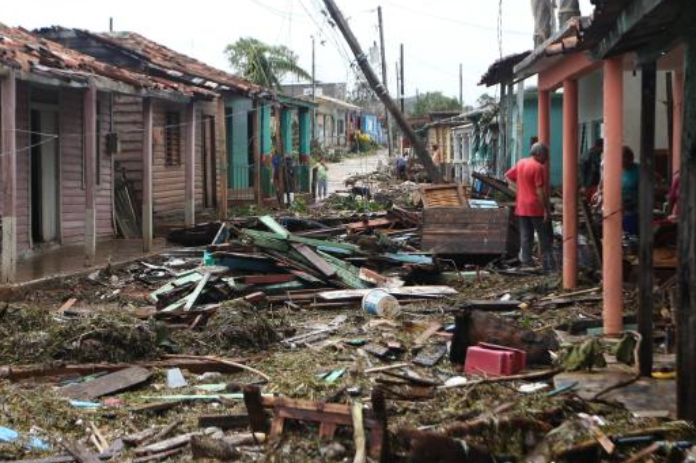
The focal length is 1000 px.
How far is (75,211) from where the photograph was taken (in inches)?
728

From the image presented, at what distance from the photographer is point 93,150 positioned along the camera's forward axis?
1541 centimetres

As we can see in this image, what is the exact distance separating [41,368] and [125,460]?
2.87 metres

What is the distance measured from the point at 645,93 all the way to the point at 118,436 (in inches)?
168

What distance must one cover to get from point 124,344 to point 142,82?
31.1 ft

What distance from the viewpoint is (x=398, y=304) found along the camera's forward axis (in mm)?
12612

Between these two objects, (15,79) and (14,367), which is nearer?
(14,367)

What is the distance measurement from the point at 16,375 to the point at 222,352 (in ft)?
6.69

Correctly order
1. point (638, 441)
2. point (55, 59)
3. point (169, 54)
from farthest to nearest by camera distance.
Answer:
point (169, 54) > point (55, 59) > point (638, 441)

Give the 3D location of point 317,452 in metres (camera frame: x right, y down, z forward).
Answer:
(-0.17, 1.25, 5.61)

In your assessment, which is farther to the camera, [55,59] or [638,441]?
[55,59]

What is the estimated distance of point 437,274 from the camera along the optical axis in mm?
14796

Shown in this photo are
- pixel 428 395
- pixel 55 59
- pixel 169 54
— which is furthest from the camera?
pixel 169 54

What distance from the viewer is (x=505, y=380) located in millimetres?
7934

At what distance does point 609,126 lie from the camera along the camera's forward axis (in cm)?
1016

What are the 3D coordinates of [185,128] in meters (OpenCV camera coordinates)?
(-3.54, -2.25, 21.49)

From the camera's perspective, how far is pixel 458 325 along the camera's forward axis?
8813 millimetres

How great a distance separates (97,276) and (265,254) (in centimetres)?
264

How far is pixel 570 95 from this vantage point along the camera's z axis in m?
12.5

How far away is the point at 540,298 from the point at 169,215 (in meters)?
12.5

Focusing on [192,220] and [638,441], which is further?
[192,220]

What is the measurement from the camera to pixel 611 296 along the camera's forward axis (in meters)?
9.97

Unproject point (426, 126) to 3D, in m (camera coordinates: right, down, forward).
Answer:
(3.63, -4.94, 47.89)
